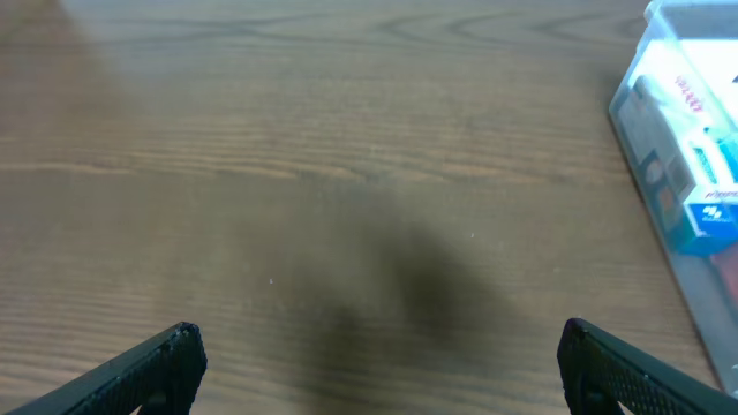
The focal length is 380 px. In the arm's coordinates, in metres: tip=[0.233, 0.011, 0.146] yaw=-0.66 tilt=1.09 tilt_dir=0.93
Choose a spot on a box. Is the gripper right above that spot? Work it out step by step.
Box: at (675, 102)
Going straight down, the gripper lands: below the picture
Gap right in the picture ≈ 0.229 m
Gap up in the picture ≈ 0.207 m
Picture right, in the arm's axes = (cos(yaw), sin(yaw)) = (cos(-0.66), sin(-0.66)) = (0.790, -0.613)
Picture up, in the arm's axes = (-sin(yaw), cos(yaw)) = (0.613, 0.790)
Move = gap right * picture right + gap up * picture up = 0.229 * (0.790, -0.613) + 0.207 * (0.613, 0.790) = (0.308, 0.023) m
New position = tip + move = (0.233, 0.011) + (0.308, 0.023) = (0.541, 0.034) m
Distance to move = sqrt(0.308^2 + 0.023^2) = 0.309 m
Lined up (within 0.02 m)? 0.309 >= 0.02, so no
